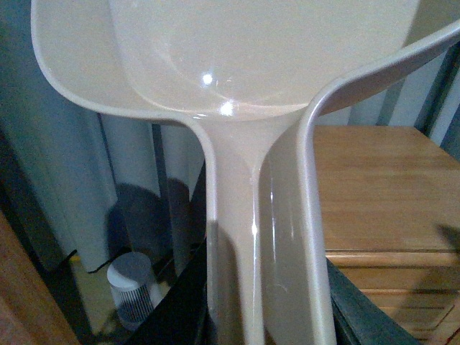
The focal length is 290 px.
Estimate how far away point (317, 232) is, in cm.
6.8
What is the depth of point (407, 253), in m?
0.38
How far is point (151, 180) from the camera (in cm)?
75.3
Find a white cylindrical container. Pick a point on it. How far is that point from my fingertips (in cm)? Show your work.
Where the fingertips would meet: at (254, 237), depth ≈ 10.2 cm
White cylindrical container: at (136, 294), depth ≈ 70.8 cm
Forward = object depth - fingertip depth = 70.8 - 10.2 = 60.6 cm
Right of the fingertips ≈ -23.9 cm
Down from the fingertips ≈ 27.1 cm
Distance = √(forward² + right² + down²) = √(60.6² + (-23.9)² + 27.1²) = 70.6 cm
